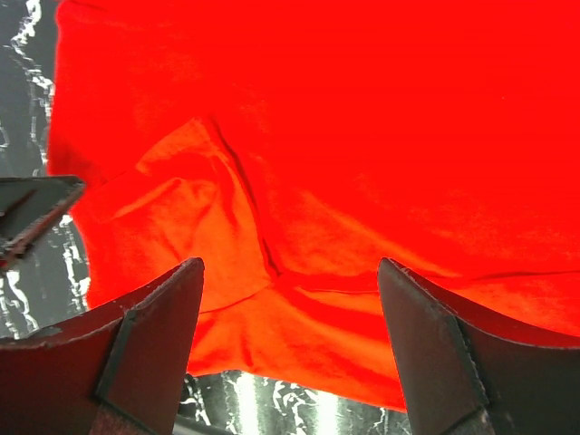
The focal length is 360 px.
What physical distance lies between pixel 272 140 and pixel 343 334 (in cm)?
16.7

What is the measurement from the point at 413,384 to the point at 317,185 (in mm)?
181

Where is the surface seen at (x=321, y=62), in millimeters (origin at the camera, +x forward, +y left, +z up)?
(247, -19, 111)

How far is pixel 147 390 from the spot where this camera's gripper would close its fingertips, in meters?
0.072

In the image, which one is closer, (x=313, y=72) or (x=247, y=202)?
(x=313, y=72)

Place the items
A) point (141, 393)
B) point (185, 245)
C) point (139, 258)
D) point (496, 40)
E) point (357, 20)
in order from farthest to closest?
1. point (139, 258)
2. point (185, 245)
3. point (357, 20)
4. point (496, 40)
5. point (141, 393)

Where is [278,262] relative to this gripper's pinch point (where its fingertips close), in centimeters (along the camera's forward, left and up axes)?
(15.2, 1.1, -1.5)

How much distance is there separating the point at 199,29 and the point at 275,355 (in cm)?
28.3

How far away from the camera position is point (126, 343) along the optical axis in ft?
0.268

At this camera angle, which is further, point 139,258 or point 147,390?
point 139,258

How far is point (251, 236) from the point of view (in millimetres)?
298

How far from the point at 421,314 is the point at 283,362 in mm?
250

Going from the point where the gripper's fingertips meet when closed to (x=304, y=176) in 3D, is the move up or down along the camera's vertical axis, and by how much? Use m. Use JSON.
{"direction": "up", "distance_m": 0.054}

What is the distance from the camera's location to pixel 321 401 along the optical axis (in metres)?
0.327

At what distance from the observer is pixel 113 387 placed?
7.6 centimetres

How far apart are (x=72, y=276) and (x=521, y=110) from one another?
0.469 meters

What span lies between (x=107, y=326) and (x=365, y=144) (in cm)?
20.9

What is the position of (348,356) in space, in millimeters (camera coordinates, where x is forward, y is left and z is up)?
(298, -46, -114)

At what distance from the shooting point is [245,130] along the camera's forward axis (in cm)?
27.9

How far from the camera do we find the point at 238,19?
26.1 cm

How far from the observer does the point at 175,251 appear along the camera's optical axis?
1.111 ft

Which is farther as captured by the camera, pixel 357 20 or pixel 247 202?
pixel 247 202

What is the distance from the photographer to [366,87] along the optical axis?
0.240 m

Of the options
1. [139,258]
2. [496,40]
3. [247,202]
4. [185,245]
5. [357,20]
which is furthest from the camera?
[139,258]

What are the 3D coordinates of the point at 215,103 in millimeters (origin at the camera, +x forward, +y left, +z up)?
(283, 63, 94)

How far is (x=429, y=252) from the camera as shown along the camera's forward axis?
0.253 m

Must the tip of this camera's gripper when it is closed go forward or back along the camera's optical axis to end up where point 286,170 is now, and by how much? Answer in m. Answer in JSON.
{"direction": "forward", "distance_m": 0.127}
